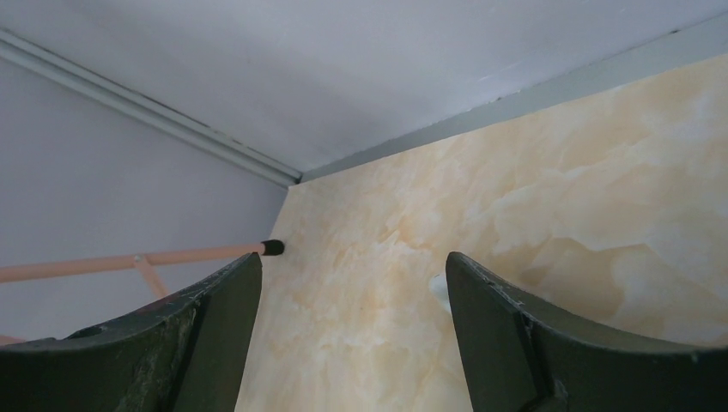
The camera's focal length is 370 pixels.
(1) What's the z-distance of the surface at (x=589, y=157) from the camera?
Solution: Somewhere near 14.4 centimeters.
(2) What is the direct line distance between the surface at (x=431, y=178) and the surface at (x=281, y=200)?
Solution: It comes to 40.6 centimeters.
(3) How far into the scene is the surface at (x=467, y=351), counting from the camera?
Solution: Close to 12.2 centimeters.
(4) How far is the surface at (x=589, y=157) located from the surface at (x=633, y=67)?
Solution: 5.2 centimeters or so.
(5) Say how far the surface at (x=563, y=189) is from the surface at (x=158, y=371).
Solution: approx 14.8 centimeters
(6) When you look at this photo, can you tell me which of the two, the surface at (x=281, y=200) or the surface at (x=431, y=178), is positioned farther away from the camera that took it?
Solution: the surface at (x=281, y=200)
